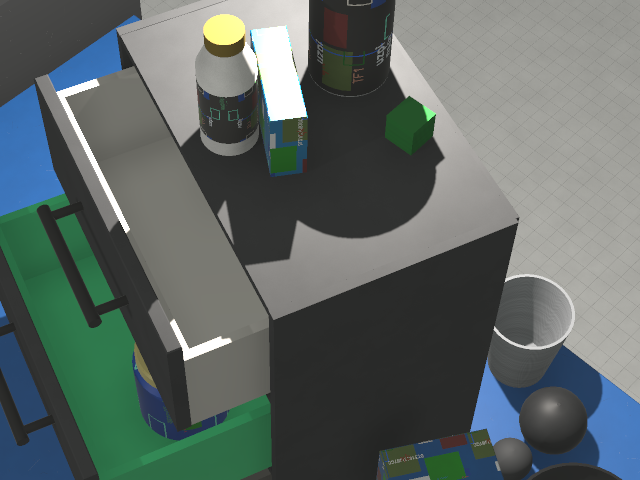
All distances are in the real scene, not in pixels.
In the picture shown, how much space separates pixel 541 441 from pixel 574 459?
0.058 metres

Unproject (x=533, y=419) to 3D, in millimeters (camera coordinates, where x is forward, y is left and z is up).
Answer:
(1366, -207, -174)

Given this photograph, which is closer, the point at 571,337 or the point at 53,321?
the point at 53,321

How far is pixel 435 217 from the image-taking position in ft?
3.485

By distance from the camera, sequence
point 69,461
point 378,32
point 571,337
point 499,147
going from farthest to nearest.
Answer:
point 499,147, point 571,337, point 69,461, point 378,32

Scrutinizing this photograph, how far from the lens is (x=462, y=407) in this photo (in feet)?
4.226

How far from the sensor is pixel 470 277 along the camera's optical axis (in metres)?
1.095

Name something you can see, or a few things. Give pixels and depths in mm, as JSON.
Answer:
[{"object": "box", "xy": [280, 102], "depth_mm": 1037}, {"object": "cube", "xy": [410, 125], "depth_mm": 1078}]

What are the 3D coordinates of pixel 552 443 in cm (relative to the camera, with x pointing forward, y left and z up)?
(136.2, -22.4, -19.6)

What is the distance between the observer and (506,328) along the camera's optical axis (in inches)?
57.59

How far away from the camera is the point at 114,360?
1290mm

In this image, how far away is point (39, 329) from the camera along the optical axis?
119.4 cm

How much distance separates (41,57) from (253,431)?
0.666m

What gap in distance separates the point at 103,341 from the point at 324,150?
331 mm

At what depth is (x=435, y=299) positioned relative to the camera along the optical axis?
109.7cm

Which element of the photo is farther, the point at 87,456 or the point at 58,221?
the point at 58,221

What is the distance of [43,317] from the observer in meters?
1.315

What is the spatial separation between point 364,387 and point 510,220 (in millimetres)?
200
